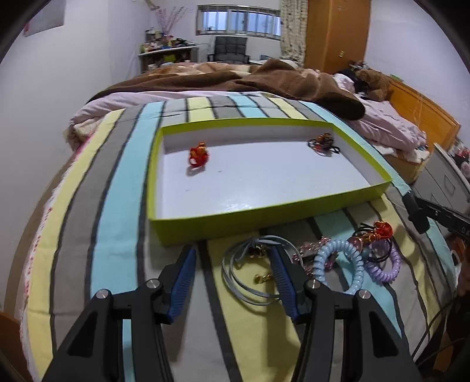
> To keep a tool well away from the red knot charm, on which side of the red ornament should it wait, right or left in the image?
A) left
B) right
A
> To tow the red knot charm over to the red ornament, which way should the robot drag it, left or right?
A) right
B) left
B
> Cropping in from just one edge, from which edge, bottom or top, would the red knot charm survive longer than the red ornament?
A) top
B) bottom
A
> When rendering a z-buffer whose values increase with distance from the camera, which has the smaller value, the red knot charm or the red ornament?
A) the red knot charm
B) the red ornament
A
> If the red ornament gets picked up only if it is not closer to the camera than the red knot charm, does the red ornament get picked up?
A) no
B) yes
B
